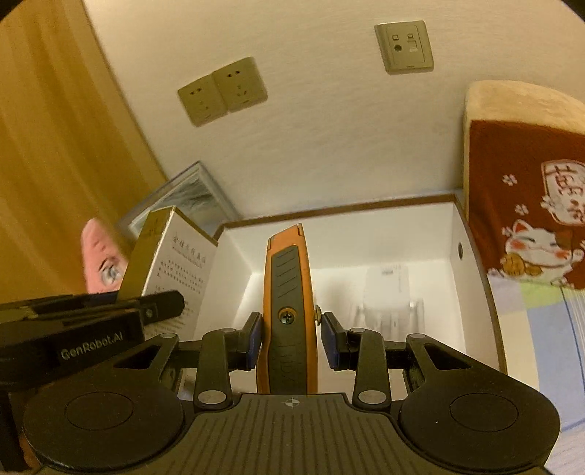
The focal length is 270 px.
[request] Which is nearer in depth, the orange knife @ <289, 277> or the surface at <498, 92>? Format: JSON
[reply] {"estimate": "orange knife @ <289, 277>"}
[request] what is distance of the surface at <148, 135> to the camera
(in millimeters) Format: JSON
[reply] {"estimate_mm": 515}
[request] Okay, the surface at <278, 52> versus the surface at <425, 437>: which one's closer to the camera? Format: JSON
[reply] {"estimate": "surface at <425, 437>"}
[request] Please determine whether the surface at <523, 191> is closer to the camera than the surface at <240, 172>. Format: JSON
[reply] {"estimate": true}
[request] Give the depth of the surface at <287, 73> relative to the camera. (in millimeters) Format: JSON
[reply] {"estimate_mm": 393}
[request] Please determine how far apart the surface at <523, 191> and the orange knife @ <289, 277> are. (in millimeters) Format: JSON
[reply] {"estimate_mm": 279}
